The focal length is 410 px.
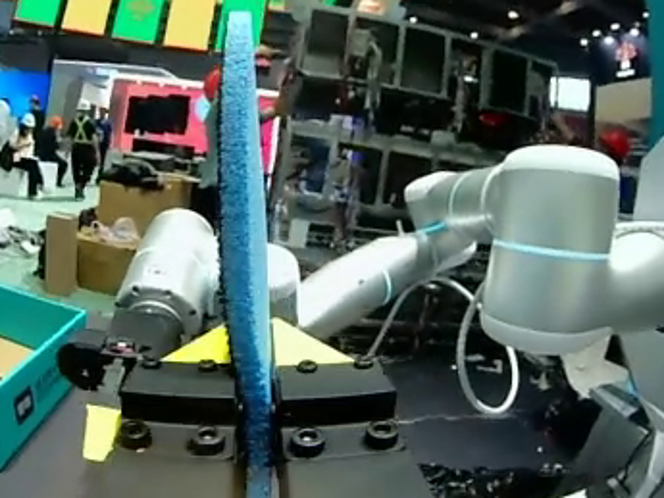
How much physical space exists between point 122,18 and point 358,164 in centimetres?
601.2

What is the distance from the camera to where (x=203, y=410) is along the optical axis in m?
0.076

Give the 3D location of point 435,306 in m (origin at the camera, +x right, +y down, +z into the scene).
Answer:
(0.705, 0.405, 2.699)

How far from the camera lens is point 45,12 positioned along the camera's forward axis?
482.5cm

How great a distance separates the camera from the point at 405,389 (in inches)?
87.28

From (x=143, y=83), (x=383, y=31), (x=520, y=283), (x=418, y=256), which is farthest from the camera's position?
(x=143, y=83)

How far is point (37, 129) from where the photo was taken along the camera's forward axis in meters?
4.221

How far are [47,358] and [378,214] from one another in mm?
2064

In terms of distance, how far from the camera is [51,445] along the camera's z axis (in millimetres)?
494

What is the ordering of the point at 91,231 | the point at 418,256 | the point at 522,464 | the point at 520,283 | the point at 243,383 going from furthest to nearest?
the point at 91,231 → the point at 522,464 → the point at 418,256 → the point at 520,283 → the point at 243,383

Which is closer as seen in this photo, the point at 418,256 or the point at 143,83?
the point at 418,256

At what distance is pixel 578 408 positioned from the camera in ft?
6.729

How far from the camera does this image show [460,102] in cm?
227.1

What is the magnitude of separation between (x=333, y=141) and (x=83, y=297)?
80.48 inches

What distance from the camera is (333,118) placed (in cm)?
244.1

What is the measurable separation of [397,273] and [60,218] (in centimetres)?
259.6

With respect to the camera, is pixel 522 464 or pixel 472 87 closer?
pixel 522 464

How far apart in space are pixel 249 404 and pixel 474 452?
1999 millimetres

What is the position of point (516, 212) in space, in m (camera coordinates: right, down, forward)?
(0.156, -0.025, 0.317)

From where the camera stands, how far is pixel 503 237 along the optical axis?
33.6 centimetres

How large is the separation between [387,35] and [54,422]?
2322 mm

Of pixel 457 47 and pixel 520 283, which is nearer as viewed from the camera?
pixel 520 283

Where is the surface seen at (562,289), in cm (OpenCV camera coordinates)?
(19.1, 4.1, 29.8)
